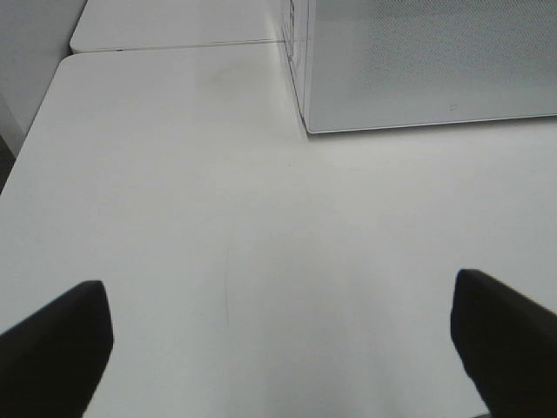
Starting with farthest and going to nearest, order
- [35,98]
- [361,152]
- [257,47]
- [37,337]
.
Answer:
[257,47] → [35,98] → [361,152] → [37,337]

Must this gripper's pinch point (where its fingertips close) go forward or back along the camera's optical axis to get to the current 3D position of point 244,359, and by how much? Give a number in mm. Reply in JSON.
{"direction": "forward", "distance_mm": 234}

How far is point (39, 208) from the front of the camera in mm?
476

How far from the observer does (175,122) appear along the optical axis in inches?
22.83

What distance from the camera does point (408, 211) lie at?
0.457m

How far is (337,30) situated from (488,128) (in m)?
0.250

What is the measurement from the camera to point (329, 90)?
486 millimetres

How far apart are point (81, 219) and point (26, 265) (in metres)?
0.068

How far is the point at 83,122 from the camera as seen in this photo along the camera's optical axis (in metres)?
0.583

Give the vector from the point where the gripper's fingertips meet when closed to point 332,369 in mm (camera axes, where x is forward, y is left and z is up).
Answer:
(227, -45, -113)

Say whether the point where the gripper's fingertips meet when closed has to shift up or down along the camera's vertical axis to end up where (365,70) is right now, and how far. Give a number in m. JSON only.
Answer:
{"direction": "up", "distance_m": 0.162}

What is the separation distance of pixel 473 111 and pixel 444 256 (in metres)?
0.211

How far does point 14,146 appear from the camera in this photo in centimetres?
59.7

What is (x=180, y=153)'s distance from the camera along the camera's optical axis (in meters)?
0.535

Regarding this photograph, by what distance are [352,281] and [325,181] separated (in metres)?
0.133

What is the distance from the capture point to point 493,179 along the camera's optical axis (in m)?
0.487

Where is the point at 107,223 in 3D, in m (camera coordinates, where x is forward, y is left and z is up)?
(0.459, 0.180, -0.035)

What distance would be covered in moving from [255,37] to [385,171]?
380mm

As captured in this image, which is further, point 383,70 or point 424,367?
point 383,70

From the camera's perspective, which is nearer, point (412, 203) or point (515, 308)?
point (515, 308)

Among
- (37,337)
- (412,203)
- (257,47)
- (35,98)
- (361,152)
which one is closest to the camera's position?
(37,337)

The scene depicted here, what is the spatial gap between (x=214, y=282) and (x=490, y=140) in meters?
0.375

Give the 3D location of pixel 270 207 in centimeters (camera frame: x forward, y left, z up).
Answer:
(46.9, 0.7, -1.9)

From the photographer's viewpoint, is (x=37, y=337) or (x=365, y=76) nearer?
(x=37, y=337)

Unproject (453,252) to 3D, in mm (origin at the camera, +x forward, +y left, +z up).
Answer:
(419, -172, -61)

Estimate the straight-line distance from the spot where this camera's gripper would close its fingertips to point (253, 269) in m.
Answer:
0.298

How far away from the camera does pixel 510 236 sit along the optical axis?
1.420 feet
